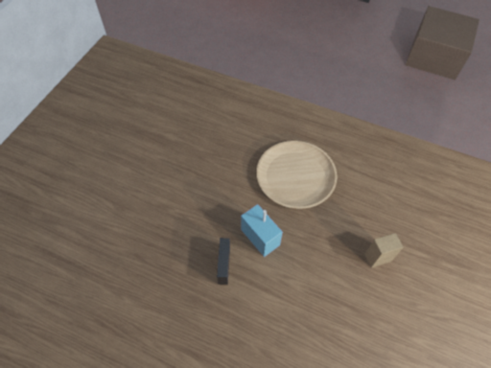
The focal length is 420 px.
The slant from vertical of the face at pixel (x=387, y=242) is 90°.
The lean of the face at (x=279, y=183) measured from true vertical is 90°.
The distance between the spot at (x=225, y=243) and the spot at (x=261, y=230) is 0.087m.
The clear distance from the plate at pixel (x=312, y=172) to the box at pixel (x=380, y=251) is 0.161m.
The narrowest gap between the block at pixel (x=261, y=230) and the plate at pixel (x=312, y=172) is 0.059m.
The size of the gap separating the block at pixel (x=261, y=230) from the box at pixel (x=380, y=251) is 0.205m.
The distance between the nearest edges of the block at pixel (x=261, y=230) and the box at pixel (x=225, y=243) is 0.050m.
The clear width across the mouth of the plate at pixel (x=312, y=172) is 0.202m.
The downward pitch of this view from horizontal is 59°.
